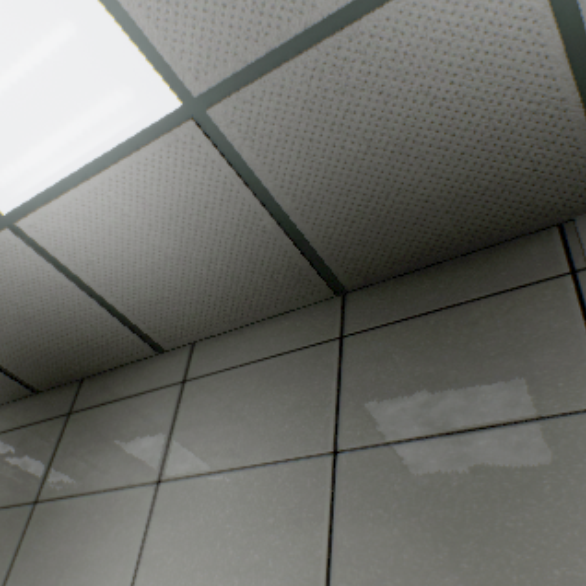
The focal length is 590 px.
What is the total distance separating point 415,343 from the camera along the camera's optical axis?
210 centimetres

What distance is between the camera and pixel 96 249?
7.77 ft

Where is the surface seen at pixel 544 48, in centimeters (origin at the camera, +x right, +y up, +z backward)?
(65, 64, -165)

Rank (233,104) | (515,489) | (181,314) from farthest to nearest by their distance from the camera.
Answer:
(181,314)
(233,104)
(515,489)

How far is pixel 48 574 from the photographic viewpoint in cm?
236

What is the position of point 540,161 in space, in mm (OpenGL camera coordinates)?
(746, 401, -1904)

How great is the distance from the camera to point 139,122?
74.8 inches

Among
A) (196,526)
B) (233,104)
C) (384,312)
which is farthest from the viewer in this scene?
(384,312)

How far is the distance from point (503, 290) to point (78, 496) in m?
1.98

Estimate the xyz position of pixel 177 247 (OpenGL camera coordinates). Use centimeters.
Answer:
(-47, 18, -232)

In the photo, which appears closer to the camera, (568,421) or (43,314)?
(568,421)

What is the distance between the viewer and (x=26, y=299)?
2661 mm

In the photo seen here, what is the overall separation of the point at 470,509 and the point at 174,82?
1507 mm

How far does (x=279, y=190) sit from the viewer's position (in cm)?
207

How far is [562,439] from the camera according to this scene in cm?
164

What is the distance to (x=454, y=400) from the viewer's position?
74.1 inches

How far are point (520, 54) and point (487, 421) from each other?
102cm

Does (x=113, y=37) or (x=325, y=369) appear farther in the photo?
(x=325, y=369)

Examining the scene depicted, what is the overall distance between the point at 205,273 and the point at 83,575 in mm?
1302

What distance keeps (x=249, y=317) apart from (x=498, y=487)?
4.23 ft

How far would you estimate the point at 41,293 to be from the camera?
103 inches

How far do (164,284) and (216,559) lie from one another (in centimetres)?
112

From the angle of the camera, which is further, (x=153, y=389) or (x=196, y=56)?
(x=153, y=389)
